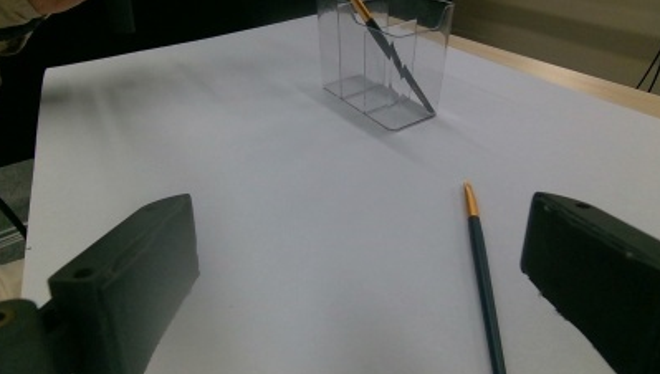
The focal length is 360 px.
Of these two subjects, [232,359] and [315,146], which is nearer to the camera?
[232,359]

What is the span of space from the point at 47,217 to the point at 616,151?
17.43 inches

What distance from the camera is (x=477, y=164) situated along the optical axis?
0.284m

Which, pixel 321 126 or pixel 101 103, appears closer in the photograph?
pixel 321 126

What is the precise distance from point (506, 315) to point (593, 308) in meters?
0.127

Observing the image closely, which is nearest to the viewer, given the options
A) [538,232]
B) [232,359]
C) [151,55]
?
[538,232]

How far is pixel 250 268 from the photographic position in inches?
8.52

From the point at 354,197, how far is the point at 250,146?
117 millimetres

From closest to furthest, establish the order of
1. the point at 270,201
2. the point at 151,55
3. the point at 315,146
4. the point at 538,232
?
the point at 538,232
the point at 270,201
the point at 315,146
the point at 151,55

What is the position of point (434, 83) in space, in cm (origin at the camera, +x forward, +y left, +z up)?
(32.1, -9.3, 9.2)

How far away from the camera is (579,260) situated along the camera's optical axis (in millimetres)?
73

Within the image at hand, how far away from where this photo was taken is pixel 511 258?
0.694ft

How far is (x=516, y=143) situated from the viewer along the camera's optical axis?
305 millimetres

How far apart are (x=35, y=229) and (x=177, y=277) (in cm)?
25.6

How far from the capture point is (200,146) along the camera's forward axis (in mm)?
326

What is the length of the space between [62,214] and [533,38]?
148.1 centimetres

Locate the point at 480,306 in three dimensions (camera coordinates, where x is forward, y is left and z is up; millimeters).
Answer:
(189, -79, -63)

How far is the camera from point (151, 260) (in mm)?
62

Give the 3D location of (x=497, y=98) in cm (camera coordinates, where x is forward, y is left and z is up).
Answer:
(36.8, -17.1, 9.1)

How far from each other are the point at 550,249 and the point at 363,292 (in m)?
0.130

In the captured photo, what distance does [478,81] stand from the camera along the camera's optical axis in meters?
0.402

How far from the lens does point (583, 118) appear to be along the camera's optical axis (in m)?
0.331
